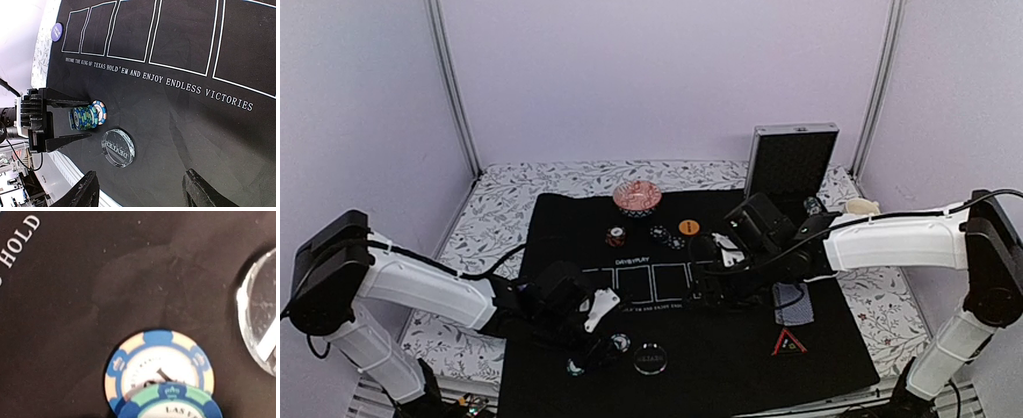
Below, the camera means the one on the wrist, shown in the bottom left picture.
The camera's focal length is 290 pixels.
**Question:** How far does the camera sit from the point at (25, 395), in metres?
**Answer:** Approx. 0.101 metres.

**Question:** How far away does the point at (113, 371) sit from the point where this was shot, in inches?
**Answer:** Approx. 4.0 inches.

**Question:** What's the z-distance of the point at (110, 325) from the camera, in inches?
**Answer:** Approx. 4.1 inches.

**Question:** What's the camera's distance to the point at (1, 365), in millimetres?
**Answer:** Approx. 101 millimetres.

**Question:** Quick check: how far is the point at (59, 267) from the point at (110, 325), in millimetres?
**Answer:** Approx. 29 millimetres.

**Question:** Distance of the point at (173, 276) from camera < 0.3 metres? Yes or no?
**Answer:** Yes.

